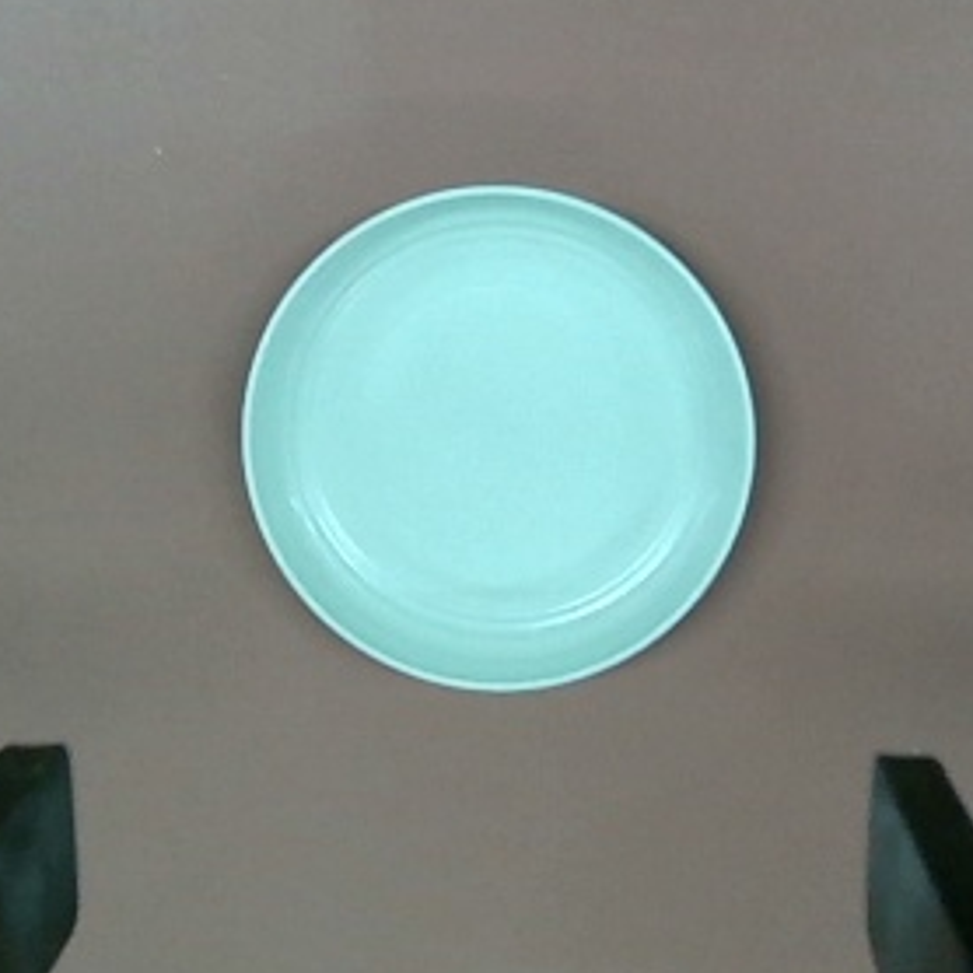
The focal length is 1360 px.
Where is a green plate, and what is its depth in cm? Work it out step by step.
Pixel: (498, 442)
Opposite edges: (243, 439), (757, 439)
Apparent size = 757 − 243 = 514 px
True size ≈ 20.0 cm
Distance from the camera = focal length × true size / apparent size = 1360 × 20.0 / 514 = 52.9 cm
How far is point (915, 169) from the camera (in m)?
0.530
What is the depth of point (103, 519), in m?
0.559
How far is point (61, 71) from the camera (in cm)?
54.1
